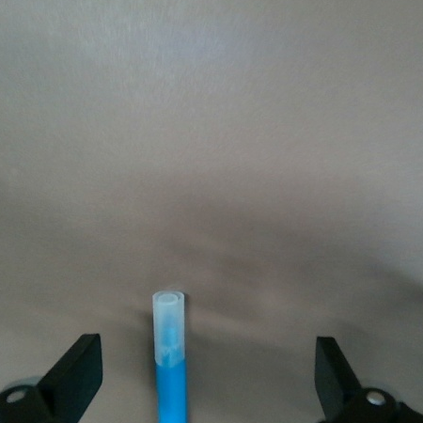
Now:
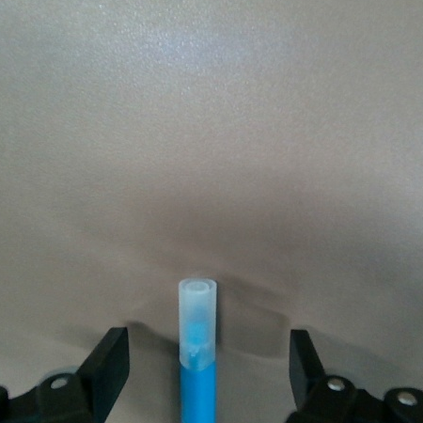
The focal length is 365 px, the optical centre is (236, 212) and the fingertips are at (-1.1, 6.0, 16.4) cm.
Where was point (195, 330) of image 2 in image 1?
[166, 334]
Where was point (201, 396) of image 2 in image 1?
[173, 388]
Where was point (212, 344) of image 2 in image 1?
[181, 345]
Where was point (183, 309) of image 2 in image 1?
[156, 317]
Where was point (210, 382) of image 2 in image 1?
[180, 376]
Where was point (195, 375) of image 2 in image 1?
[167, 371]
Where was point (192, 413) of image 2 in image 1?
[165, 402]
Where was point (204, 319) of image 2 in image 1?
[174, 324]
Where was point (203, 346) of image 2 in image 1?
[173, 347]
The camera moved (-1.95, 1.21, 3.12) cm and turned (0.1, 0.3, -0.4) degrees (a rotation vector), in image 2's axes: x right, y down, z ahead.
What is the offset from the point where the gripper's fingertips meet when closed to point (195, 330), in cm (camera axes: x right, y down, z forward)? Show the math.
Match in image 1: (166, 334)
Lens distortion: small
Corrected for the turn = (166, 334) rotated by (-0.1, -0.3, 0.4) degrees = (163, 334)
Shift in x = 163 - 195 = -32 px
Pixels from centre = 163 - 236 = -73 px
Depth = (focal length · move right - pixels from centre · move ahead) / shift = (365 · (-1.95) - (-73) · 3.12) / (-32) = (-711.75 - (-227.76)) / (-32) = -483.99 / (-32) = 15.1 cm
Right of the camera = (x - centre x) · depth / focal length = (195 - 236) · 15.1 / 365 = -1.7 cm
Down from the camera = (y - centre y) · depth / focal length = (330 - 212) · 15.1 / 365 = 4.9 cm
From the fingertips = (right, down, depth) - fingertips = (-1.7, 4.9, 15.1) - (-1.1, 6.0, 16.4) = (-0.6, -1.1, -1.3) cm
Would closing now pinch that exact spot? maybe
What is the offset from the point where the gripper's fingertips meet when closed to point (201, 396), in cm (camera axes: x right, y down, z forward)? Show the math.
Match in image 1: (173, 388)
Lens distortion: small
Corrected for the turn = (173, 388) rotated by (-0.1, -0.3, 0.4) degrees = (170, 388)
Shift in x = 170 - 201 = -31 px
Pixels from centre = 170 - 236 = -66 px
Depth = (focal length · move right - pixels from centre · move ahead) / shift = (365 · (-1.95) - (-66) · 3.12) / (-31) = (-711.75 - (-205.92)) / (-31) = -505.83 / (-31) = 16.3 cm
Right of the camera = (x - centre x) · depth / focal length = (201 - 236) · 16.3 / 365 = -1.6 cm
Down from the camera = (y - centre y) · depth / focal length = (396 - 212) · 16.3 / 365 = 8.2 cm
From the fingertips = (right, down, depth) - fingertips = (-1.6, 8.2, 16.3) - (-1.1, 6.0, 16.4) = (-0.5, 2.2, -0.1) cm
Would closing now pinch that exact spot? no
